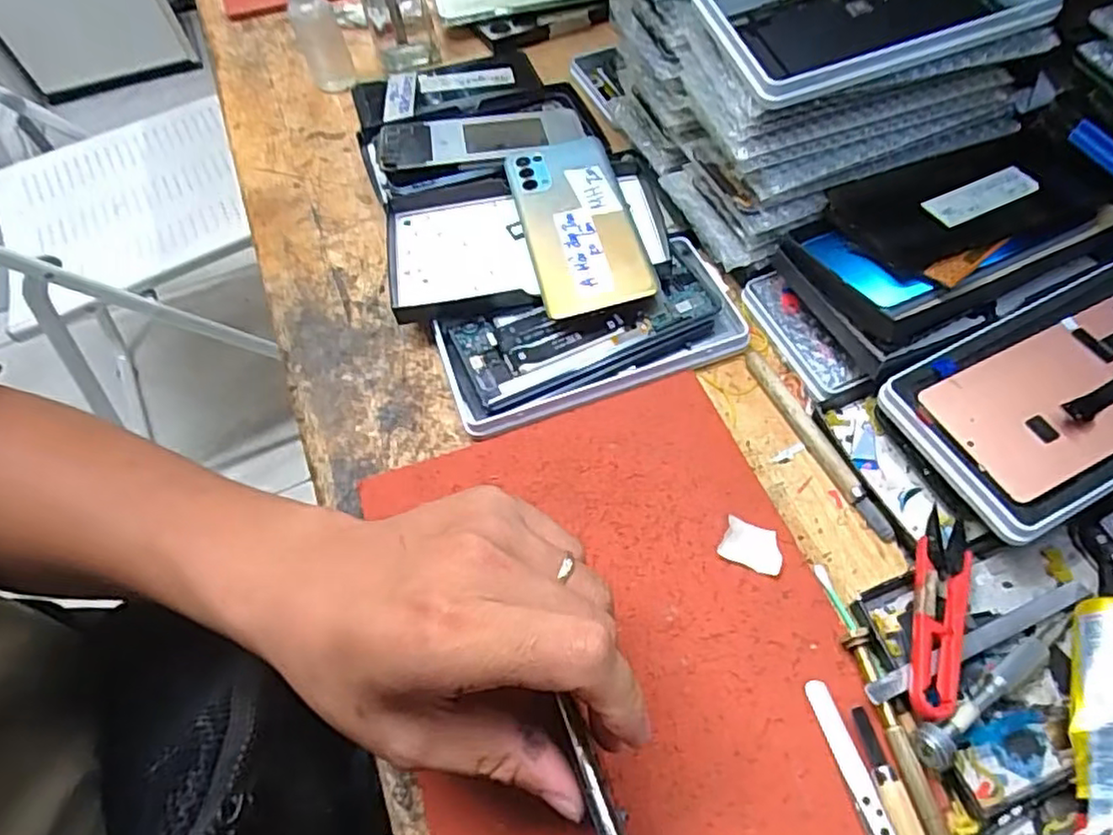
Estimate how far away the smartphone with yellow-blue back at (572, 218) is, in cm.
44.8
